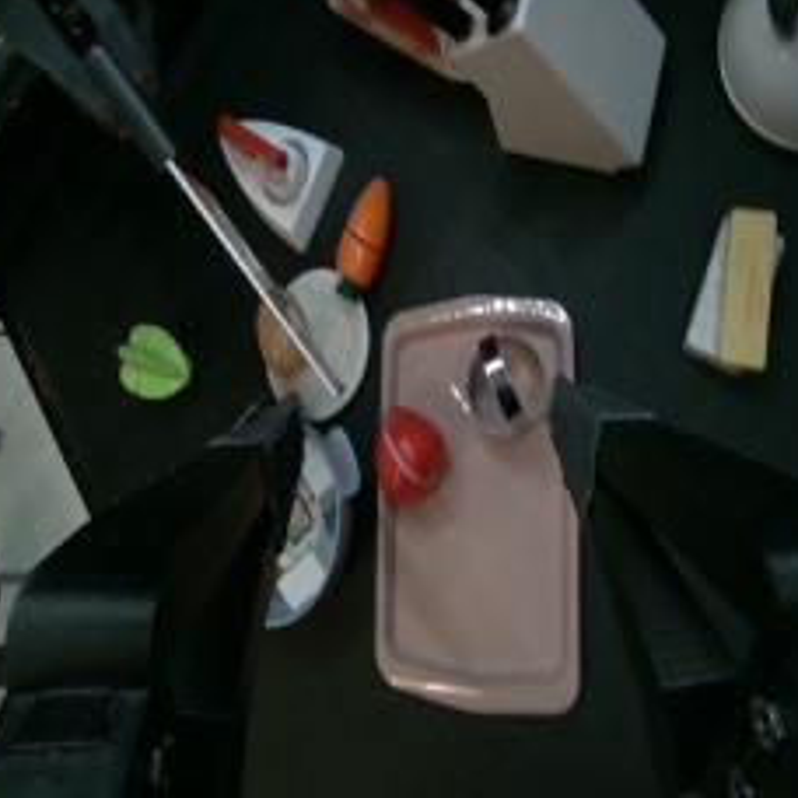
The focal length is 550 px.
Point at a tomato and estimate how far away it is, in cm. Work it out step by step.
Location: (407, 453)
Opposite edges: (376, 456), (446, 456)
Apparent size = 446 - 376 = 70 px
True size ≈ 5.1 cm
Depth = focal length · true size / apparent size = 550 · 5.1 / 70 = 40.1 cm
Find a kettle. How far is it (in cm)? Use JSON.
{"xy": [796, 1], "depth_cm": 31.0}
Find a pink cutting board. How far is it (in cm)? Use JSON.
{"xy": [481, 589], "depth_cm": 40.2}
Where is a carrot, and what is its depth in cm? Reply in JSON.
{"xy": [365, 229], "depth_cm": 44.8}
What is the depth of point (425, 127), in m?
0.474
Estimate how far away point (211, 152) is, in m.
0.564
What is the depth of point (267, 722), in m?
0.452
